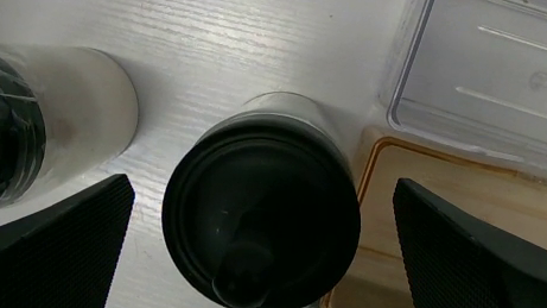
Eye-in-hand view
Q: Tell me the width of the black-capped condiment bottle near (259,219) in the real world. Roughly is fine.
A: Roughly 61 millimeters.
Q: Find the distance between the black-capped condiment bottle near (259,219) and the camera. Roughly is fine.
A: Roughly 126 millimeters.
